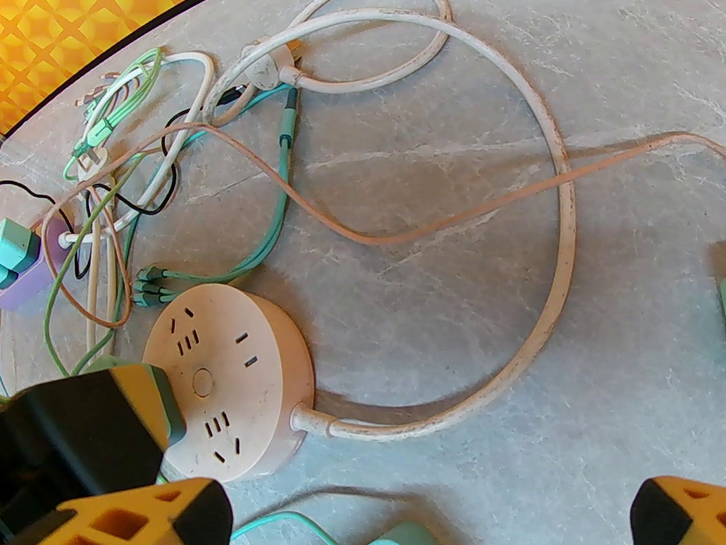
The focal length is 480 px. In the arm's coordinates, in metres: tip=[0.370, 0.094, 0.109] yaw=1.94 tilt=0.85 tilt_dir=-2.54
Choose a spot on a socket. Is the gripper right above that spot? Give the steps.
Socket: at (245, 371)
Spot straight below the gripper: (490, 460)
Offset right in the image ≈ -0.106 m
Offset up in the image ≈ 0.038 m
Image right, in the arm's axes = (cos(yaw), sin(yaw)) = (cos(1.94), sin(1.94)) = (-0.361, 0.933)
Image up, in the arm's axes = (-sin(yaw), cos(yaw)) = (-0.933, -0.361)
Move = offset right × image right + offset up × image up = -0.106 × (-0.361, 0.933) + 0.038 × (-0.933, -0.361) = (0.003, -0.113) m
Goal = tip + move = (0.370, 0.094) + (0.003, -0.113) = (0.373, -0.019) m
Length of the move = √(0.003² + (-0.113)²) = 0.113 m
Lined up (within 0.02 m)? 0.113 ≥ 0.02, so no
